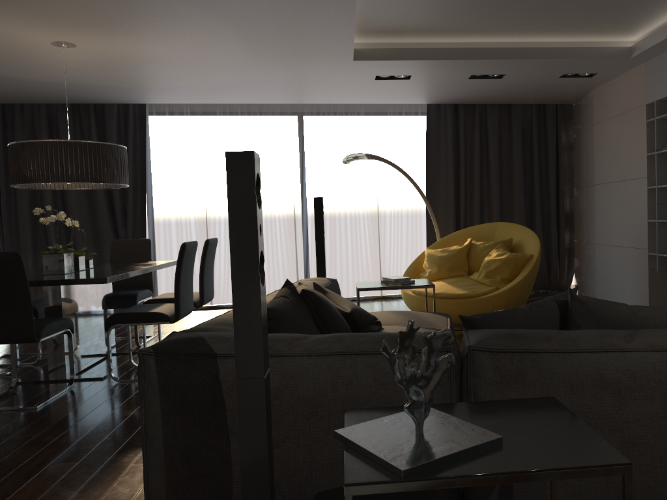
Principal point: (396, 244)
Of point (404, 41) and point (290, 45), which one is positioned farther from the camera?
point (404, 41)

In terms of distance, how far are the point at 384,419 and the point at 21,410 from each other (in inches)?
121

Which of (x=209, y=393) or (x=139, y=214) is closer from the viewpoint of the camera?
(x=209, y=393)

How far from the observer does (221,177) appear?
7.19 meters

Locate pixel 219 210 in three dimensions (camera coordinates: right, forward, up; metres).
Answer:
(-2.22, 7.19, 0.42)

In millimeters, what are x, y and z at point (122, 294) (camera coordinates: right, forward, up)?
(-2458, 5144, -452)

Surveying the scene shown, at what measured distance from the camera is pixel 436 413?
148 cm

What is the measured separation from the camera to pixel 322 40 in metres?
4.50

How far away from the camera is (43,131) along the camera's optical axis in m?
6.60

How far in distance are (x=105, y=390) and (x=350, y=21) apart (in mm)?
3047

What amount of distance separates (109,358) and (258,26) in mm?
2582

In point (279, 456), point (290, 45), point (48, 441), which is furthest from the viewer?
point (290, 45)

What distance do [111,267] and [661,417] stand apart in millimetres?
4265

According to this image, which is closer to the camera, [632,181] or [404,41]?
[404,41]

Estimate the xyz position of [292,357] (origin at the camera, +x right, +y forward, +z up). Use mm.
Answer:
(-335, 1849, -366)

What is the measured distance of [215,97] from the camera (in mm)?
6441

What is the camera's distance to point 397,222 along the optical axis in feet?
25.2

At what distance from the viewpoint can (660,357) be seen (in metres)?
1.74

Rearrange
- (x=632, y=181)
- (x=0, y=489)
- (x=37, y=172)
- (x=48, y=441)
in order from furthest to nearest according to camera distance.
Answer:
(x=632, y=181) → (x=37, y=172) → (x=48, y=441) → (x=0, y=489)

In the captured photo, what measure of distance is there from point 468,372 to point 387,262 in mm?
5881

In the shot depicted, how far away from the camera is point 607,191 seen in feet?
21.0

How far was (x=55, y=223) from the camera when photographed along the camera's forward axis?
22.0 feet

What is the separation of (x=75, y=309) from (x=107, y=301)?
575mm
